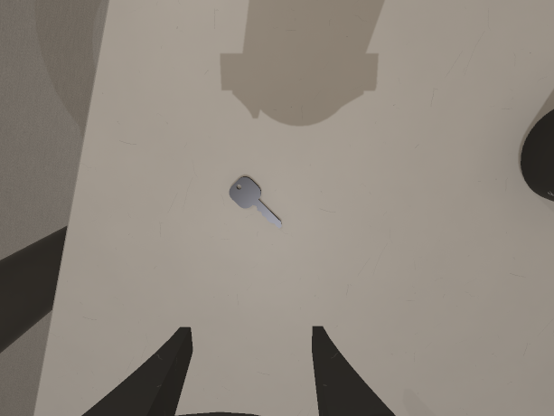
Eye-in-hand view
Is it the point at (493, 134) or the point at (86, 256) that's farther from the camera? the point at (86, 256)
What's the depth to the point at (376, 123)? about 26.8cm
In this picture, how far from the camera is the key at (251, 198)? about 28.4cm
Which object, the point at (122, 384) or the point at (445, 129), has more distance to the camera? the point at (445, 129)
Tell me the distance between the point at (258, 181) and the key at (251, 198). about 1.5cm
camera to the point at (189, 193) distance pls about 28.9cm
